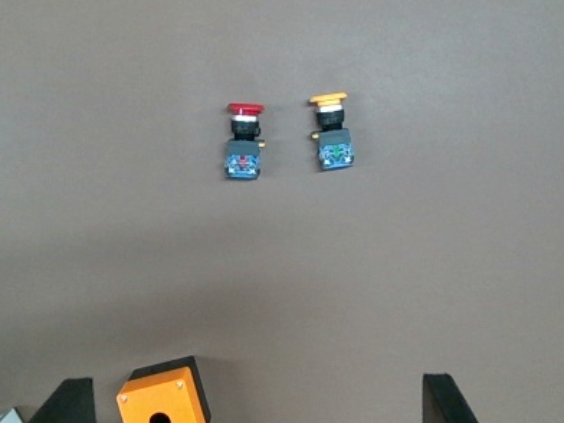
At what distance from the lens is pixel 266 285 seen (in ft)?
2.03

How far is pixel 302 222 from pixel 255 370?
17.5cm

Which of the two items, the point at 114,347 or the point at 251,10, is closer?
the point at 251,10

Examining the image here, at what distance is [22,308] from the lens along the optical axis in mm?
626

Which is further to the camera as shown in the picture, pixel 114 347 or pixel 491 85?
pixel 114 347

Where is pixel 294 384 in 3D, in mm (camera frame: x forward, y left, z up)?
(634, -14, -194)

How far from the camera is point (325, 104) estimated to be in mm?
564

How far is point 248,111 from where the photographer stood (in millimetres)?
567

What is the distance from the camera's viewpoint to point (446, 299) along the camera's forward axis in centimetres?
61.7

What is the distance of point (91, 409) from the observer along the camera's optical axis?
0.15 metres

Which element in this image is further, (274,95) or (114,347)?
(114,347)

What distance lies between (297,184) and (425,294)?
7.34 inches

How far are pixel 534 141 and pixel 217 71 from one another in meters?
0.35

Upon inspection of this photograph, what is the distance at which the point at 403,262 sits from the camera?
0.61 meters

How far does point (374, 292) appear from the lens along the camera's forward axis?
618 millimetres

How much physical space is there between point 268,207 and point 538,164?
29.8 centimetres

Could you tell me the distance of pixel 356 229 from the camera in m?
0.61

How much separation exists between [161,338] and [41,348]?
5.33 inches

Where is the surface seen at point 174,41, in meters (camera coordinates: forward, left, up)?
(0.584, 0.113, 0.181)

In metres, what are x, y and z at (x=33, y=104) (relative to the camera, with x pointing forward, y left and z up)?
(0.596, 0.266, 0.115)

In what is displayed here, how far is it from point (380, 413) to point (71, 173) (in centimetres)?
43.5
